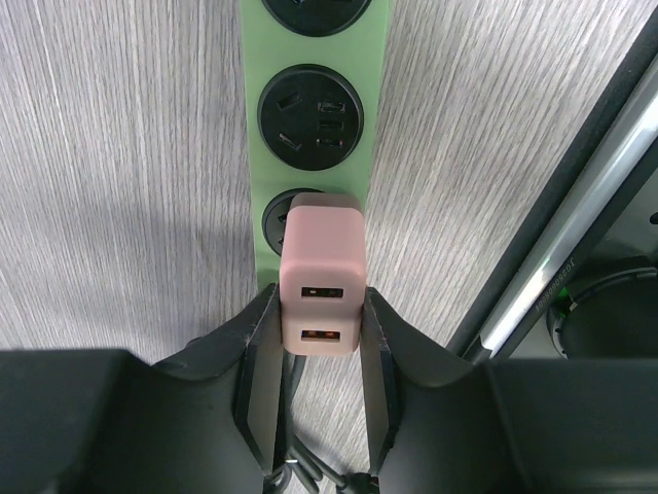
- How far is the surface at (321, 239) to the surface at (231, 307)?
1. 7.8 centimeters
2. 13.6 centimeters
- 2
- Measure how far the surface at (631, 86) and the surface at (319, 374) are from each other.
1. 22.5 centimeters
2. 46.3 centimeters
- 1
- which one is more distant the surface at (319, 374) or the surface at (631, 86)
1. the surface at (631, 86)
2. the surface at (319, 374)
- 2
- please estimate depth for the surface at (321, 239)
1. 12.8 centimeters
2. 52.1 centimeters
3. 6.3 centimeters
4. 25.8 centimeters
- 1
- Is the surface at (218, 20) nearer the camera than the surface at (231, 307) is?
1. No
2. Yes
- 2
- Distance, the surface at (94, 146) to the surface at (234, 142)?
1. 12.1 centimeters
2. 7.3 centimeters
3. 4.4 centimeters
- 2
